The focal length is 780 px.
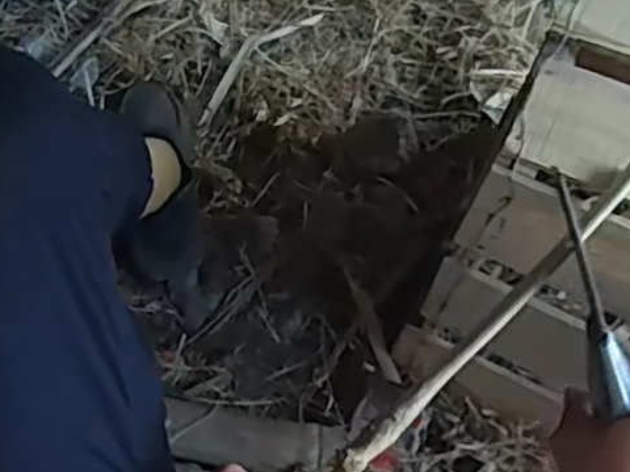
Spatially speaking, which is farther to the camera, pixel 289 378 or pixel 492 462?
pixel 289 378

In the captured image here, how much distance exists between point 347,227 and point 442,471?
0.930 feet

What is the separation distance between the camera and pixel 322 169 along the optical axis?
94.7cm

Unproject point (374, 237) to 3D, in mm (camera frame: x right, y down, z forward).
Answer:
(62, 1, 889)

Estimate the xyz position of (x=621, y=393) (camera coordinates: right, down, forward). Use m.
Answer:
(0.164, 0.086, 0.472)

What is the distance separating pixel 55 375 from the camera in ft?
1.259

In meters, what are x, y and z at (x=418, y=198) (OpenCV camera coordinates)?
(0.112, -0.044, 0.920)

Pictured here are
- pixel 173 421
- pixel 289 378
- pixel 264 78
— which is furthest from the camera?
pixel 264 78

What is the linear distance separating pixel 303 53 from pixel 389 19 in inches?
5.19

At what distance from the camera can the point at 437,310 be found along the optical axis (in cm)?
68.8

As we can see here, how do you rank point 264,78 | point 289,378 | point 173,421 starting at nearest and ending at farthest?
point 173,421 → point 289,378 → point 264,78

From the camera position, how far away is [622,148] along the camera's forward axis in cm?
54.1

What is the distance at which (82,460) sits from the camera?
0.390m

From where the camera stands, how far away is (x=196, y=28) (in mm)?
976

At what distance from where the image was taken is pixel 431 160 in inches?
37.59

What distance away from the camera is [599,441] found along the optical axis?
0.473 m

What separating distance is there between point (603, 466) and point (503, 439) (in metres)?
0.288

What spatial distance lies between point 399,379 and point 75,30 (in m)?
0.583

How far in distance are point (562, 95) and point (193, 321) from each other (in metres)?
0.442

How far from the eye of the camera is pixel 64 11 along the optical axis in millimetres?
971

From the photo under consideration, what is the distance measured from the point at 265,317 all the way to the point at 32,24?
0.507 m
